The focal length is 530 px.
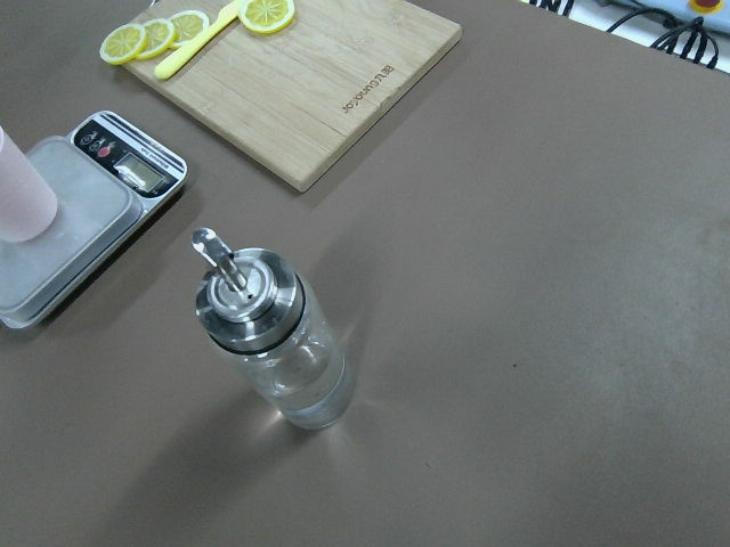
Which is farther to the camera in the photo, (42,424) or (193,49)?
(193,49)

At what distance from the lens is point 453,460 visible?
364 mm

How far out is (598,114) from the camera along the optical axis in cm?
47.9

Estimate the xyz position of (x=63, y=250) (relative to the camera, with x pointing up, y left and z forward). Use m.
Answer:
(0.018, 0.256, 0.445)

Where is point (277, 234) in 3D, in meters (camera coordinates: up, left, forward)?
(0.033, 0.079, 0.468)

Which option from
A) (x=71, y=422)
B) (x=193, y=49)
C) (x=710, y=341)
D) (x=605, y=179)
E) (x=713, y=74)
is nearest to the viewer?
(x=710, y=341)

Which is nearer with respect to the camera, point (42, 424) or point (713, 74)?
point (42, 424)

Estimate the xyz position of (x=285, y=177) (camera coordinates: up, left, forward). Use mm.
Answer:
(87, 74, 483)

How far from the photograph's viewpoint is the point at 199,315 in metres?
0.255

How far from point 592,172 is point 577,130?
4.8 cm

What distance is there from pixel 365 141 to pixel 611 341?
0.909 feet

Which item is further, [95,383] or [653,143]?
[653,143]

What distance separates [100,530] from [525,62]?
0.542m

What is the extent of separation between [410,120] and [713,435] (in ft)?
1.162

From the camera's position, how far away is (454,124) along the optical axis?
0.497 meters

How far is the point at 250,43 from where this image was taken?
0.563m

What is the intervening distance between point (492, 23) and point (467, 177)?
0.645 feet

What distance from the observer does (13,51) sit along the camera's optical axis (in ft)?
2.107

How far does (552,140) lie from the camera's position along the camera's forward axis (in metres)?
0.473

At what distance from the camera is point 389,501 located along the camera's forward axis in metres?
0.358

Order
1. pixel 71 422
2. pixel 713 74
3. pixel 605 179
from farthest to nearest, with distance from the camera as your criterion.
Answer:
1. pixel 713 74
2. pixel 605 179
3. pixel 71 422

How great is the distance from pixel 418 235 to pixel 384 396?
0.139m

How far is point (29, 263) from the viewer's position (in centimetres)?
44.3
